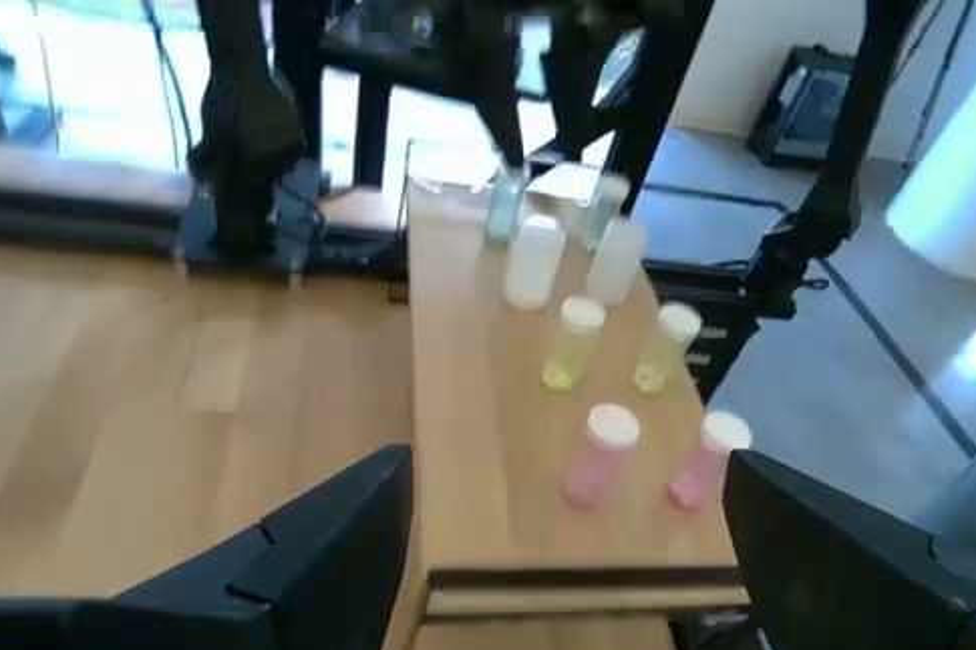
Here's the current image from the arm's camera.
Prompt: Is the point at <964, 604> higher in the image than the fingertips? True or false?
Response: False.

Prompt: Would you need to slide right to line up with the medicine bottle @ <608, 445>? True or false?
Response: True

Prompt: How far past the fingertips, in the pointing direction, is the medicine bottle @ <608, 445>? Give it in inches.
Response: The medicine bottle @ <608, 445> is 7.6 in ahead.

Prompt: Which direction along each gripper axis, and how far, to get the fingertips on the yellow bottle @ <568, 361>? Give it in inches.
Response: It's 0.9 in right, 3.1 in down and 11.3 in forward in the gripper's frame.

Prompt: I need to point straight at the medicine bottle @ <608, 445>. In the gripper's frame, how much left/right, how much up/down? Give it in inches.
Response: Shift 1.4 in right and 3.6 in down.

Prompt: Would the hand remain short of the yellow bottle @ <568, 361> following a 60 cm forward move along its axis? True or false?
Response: False

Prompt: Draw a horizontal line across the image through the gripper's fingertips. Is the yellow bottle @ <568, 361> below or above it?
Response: The yellow bottle @ <568, 361> appears above the gripper's fingertips in the image.

